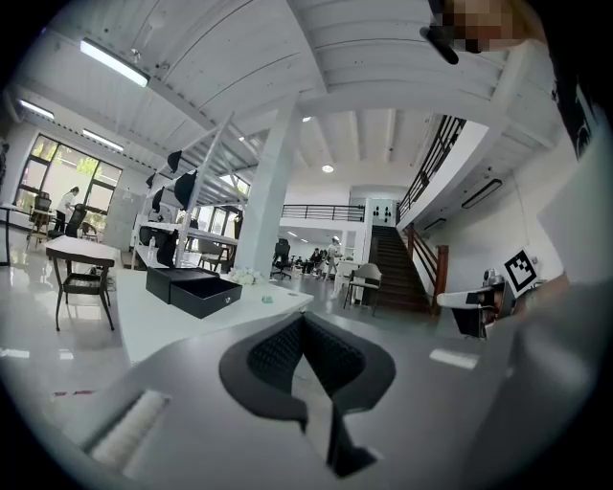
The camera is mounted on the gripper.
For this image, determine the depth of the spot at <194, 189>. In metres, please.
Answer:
about 0.781 m
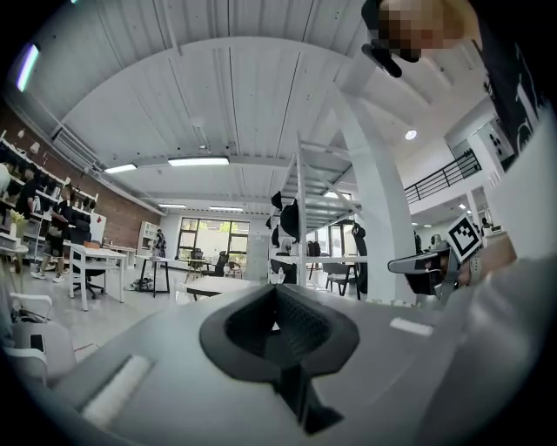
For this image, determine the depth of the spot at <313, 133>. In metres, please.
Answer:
about 1.773 m
